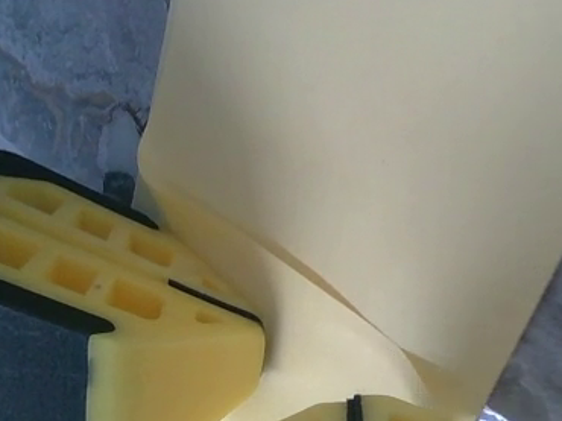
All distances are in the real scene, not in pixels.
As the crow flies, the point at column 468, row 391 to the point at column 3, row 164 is 105 mm.
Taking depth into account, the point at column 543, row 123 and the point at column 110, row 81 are 106 mm apart.
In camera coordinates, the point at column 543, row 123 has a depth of 84 mm.
